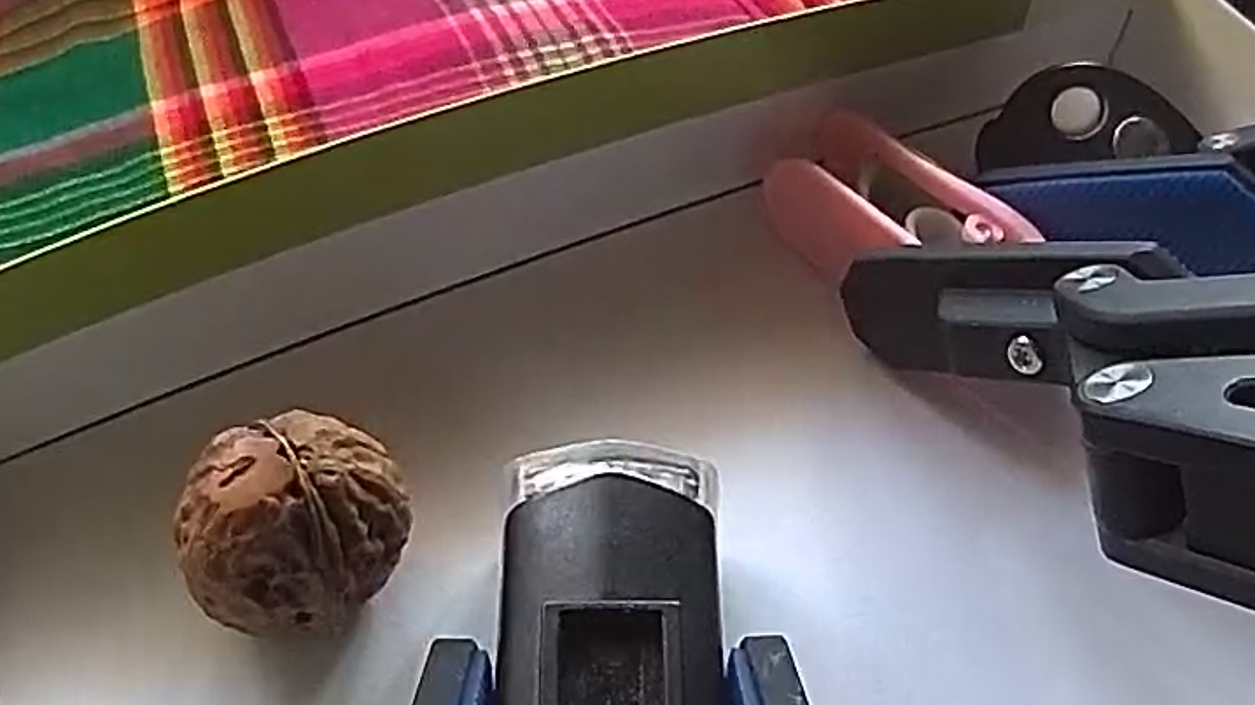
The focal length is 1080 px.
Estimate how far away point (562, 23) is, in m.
0.211
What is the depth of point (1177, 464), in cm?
8.3
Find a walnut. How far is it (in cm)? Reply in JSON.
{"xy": [289, 530], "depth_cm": 11.2}
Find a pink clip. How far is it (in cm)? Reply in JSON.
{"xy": [814, 198], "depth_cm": 16.4}
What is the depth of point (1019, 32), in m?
0.186
